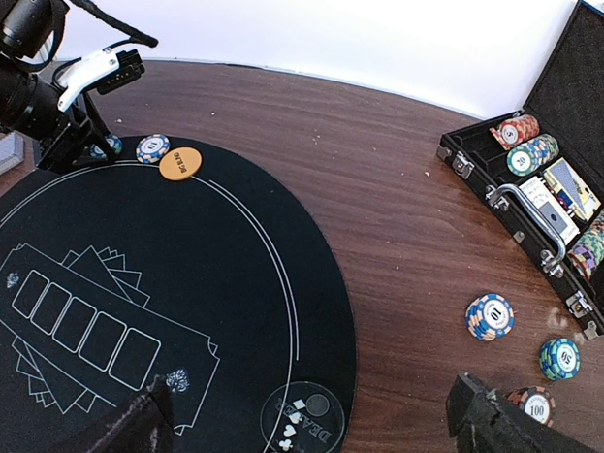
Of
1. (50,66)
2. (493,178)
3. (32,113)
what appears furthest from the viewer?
(50,66)

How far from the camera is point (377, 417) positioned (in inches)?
8.47

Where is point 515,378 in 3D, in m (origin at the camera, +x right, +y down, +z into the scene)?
(0.190, 0.136, 0.229)

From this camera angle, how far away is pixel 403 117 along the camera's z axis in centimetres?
42.3

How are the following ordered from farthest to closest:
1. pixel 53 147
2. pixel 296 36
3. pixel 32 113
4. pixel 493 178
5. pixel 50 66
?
pixel 50 66 → pixel 296 36 → pixel 493 178 → pixel 53 147 → pixel 32 113

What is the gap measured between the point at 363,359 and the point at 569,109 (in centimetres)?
44.9

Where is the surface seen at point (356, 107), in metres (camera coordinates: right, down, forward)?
(0.074, -0.164, 0.428)

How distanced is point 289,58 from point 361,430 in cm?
50.3

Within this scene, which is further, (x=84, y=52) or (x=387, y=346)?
(x=84, y=52)

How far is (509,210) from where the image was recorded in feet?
1.001

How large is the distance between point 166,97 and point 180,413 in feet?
1.344

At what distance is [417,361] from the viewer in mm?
241

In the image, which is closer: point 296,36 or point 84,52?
point 296,36

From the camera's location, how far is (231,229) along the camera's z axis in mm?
302

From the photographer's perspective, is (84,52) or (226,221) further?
(84,52)

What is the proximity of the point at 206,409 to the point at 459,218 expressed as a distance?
30.2 cm

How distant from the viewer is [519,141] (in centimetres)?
37.3

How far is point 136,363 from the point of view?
0.225 metres

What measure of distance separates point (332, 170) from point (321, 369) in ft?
0.685

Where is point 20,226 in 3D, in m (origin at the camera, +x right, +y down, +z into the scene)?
(-0.329, 0.000, 0.287)

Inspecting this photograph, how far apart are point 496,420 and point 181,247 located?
27.7 cm

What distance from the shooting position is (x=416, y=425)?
0.211m

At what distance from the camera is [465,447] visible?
0.252 ft
